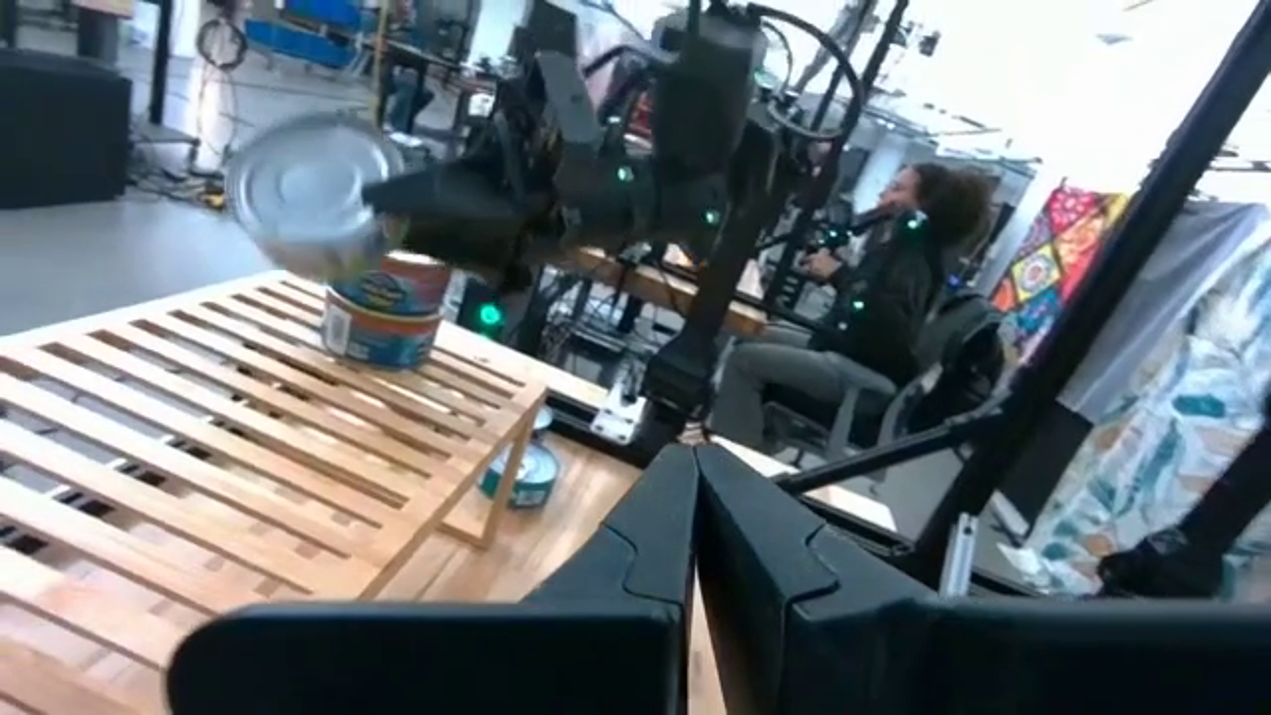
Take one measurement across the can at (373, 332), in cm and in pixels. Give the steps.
Physical span ≈ 7.5 cm
Opposite edges: (323, 321), (431, 346)
Apparent span = √((431 - 323)² + (346 - 321)²) = 111 px
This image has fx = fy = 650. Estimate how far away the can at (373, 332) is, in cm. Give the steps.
Depth = focal length × physical span / apparent span = 650 × 7.5 / 111 = 43.9 cm
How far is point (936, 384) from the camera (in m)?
2.298
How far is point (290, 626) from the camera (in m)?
0.035
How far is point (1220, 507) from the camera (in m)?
0.724
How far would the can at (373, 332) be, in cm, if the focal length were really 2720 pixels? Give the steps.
Depth = focal length × physical span / apparent span = 2720 × 7.5 / 111 = 183.8 cm
